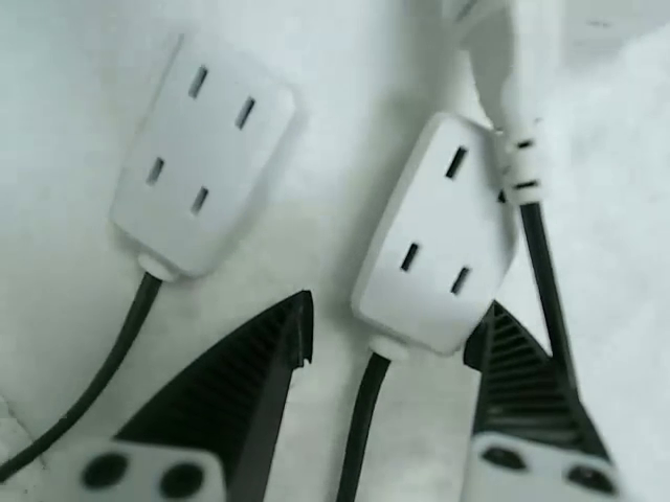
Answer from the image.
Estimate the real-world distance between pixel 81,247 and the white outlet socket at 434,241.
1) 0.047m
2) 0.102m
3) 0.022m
2
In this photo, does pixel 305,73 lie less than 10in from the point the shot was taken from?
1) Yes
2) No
1
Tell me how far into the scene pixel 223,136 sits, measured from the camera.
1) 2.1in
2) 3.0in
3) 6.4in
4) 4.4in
4
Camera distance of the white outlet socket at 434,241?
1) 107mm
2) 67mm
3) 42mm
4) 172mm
1
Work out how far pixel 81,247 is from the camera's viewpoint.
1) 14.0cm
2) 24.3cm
1
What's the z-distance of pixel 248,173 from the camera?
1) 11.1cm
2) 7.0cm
1
